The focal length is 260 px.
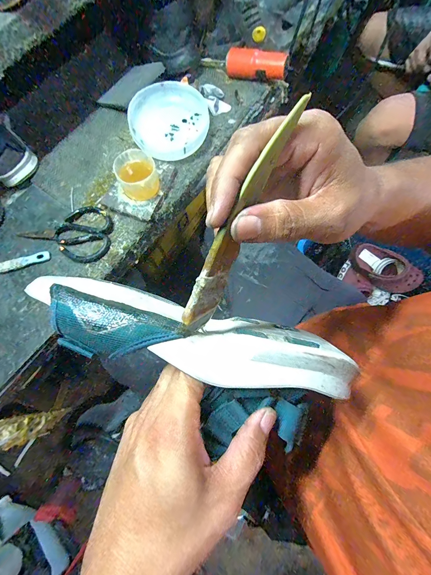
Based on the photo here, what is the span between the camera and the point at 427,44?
0.58 meters

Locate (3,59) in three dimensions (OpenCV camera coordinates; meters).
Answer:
(-0.302, -0.326, 0.366)

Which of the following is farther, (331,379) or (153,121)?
(153,121)

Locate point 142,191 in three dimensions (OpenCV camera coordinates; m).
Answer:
(-0.124, -0.163, 0.437)

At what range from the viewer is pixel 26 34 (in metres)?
0.37

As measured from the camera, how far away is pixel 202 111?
0.50 meters

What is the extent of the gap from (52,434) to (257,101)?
836 mm

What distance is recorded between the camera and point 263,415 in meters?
0.18

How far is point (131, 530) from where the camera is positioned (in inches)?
5.36

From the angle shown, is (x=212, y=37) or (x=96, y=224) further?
(x=212, y=37)

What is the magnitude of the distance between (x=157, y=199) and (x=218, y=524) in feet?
1.47

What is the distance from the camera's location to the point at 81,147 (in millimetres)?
508

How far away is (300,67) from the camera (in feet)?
2.02

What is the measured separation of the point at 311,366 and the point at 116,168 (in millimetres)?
430

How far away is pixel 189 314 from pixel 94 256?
358 millimetres

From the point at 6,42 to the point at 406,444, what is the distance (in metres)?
0.66

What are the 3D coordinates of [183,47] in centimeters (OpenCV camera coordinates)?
(-6.4, -47.8, 51.2)

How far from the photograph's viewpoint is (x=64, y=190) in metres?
0.49

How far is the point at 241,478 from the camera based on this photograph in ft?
0.51

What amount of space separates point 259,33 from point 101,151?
1.318ft

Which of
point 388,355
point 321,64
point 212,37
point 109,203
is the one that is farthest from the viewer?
point 321,64

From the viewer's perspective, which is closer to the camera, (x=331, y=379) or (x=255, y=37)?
(x=331, y=379)

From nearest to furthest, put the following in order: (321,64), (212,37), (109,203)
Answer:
(109,203) → (212,37) → (321,64)
